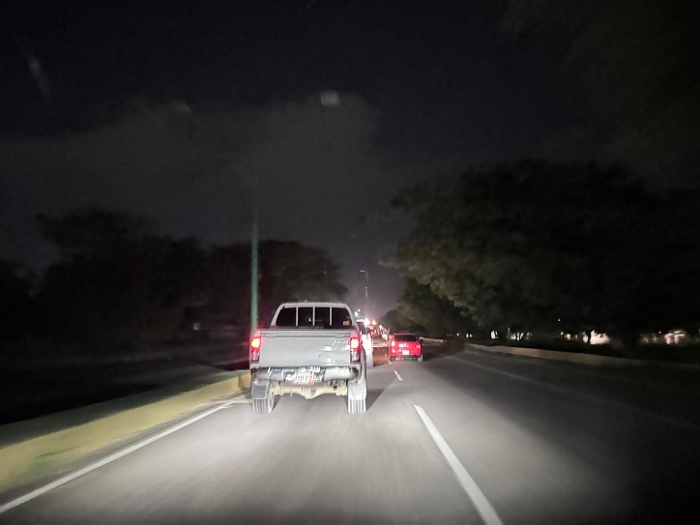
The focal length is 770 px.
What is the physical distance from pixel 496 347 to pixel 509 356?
627 centimetres

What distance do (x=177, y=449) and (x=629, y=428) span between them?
26.9 ft

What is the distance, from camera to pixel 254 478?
9340 mm

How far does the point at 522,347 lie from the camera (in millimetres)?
49333

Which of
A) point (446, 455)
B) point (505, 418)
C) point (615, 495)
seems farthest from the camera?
point (505, 418)

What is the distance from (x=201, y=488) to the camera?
8733mm

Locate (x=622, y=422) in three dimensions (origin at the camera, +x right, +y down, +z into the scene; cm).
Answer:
(537, 315, 1523)

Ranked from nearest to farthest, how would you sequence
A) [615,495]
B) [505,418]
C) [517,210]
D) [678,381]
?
[615,495]
[505,418]
[678,381]
[517,210]

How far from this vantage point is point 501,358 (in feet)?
149

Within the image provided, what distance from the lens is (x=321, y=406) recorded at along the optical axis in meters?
18.1

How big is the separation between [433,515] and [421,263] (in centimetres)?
4393

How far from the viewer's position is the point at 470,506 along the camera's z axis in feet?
25.8

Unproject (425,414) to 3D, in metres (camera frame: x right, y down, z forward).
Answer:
(1.58, 3.16, 16.03)

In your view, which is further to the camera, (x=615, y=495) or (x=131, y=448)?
(x=131, y=448)

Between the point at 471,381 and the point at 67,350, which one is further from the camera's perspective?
the point at 67,350

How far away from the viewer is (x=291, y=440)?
41.1 feet

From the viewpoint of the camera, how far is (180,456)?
36.0 ft

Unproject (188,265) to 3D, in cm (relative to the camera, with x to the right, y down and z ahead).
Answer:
(-1472, 27, 6973)

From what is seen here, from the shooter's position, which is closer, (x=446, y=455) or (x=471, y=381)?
(x=446, y=455)

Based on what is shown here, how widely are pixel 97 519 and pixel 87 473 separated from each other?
2616 mm

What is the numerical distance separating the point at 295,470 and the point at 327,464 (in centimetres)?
57

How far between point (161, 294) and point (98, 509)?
55263 millimetres

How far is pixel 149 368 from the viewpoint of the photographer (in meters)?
43.5
